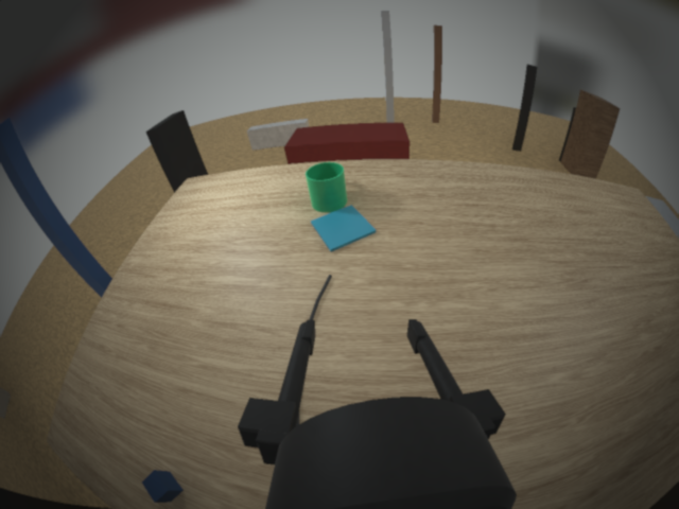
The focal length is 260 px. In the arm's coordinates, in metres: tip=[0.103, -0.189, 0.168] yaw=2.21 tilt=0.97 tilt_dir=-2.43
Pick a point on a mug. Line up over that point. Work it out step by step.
Mug: at (328, 190)
Going straight down, the gripper lands at: (366, 390)
Offset right in the picture ≈ -0.056 m
Offset up in the picture ≈ 0.368 m
Picture right, in the arm's axes = (cos(yaw), sin(yaw)) = (cos(2.21), sin(2.21)) = (-0.597, 0.803)
Picture up, in the arm's axes = (-sin(yaw), cos(yaw)) = (-0.803, -0.597)
Move = offset right × picture right + offset up × picture up = -0.056 × (-0.597, 0.803) + 0.368 × (-0.803, -0.597) = (-0.262, -0.265) m
New position = tip + move = (0.103, -0.189) + (-0.262, -0.265) = (-0.159, -0.454) m
Length of the move = √((-0.262)² + (-0.265)²) = 0.373 m
Lined up already (within 0.02 m)? 0.373 ≥ 0.02, so no
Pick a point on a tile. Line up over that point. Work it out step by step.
Tile: at (342, 227)
Going straight down, the gripper lands at: (366, 390)
Offset right in the picture ≈ -0.032 m
Offset up in the picture ≈ 0.308 m
Picture right, in the arm's axes = (cos(yaw), sin(yaw)) = (cos(2.21), sin(2.21)) = (-0.597, 0.803)
Picture up, in the arm's axes = (-sin(yaw), cos(yaw)) = (-0.803, -0.597)
Move = offset right × picture right + offset up × picture up = -0.032 × (-0.597, 0.803) + 0.308 × (-0.803, -0.597) = (-0.228, -0.210) m
New position = tip + move = (0.103, -0.189) + (-0.228, -0.210) = (-0.125, -0.399) m
Length of the move = √((-0.228)² + (-0.210)²) = 0.310 m
Lined up already (within 0.02 m)? 0.310 ≥ 0.02, so no
